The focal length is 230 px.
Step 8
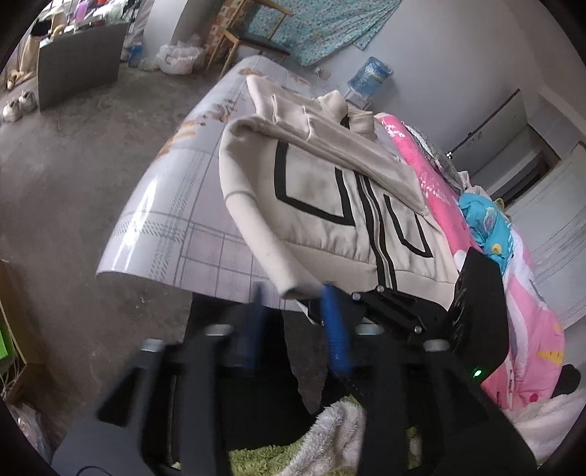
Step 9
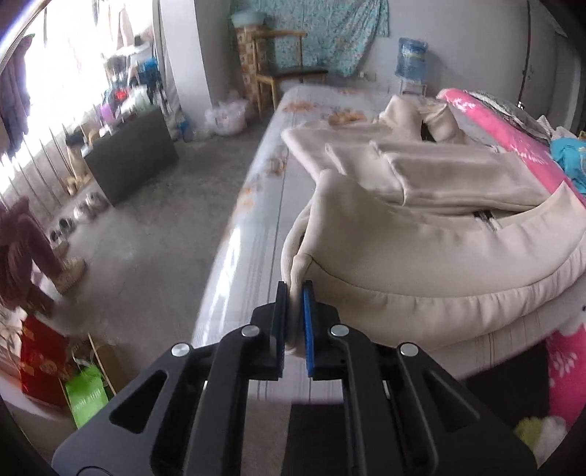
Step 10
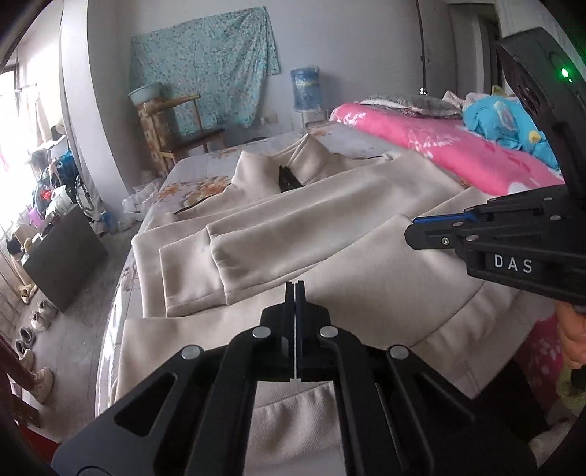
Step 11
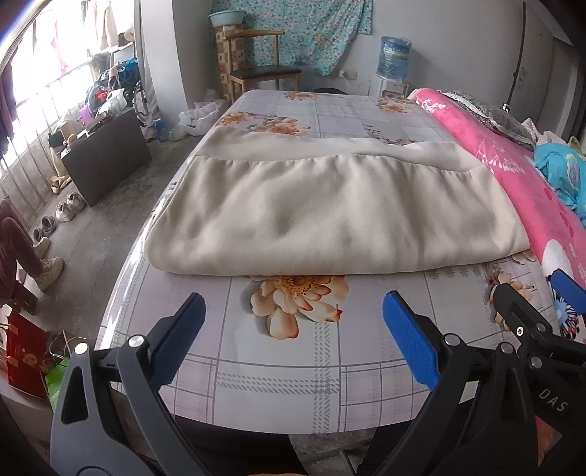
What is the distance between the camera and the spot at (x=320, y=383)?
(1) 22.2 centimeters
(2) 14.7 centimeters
(2)
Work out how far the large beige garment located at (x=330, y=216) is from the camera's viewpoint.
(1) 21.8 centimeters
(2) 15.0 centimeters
(1)
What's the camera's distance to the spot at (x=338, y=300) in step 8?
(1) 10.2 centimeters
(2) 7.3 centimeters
(1)
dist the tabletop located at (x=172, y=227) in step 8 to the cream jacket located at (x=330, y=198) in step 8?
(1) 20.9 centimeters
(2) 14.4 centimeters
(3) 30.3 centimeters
(1)
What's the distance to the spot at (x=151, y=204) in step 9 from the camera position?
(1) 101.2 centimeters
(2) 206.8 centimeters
(1)
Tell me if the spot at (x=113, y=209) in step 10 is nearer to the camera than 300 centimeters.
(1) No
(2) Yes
(2)
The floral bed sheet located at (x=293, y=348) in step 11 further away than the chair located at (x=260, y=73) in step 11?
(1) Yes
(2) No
(2)
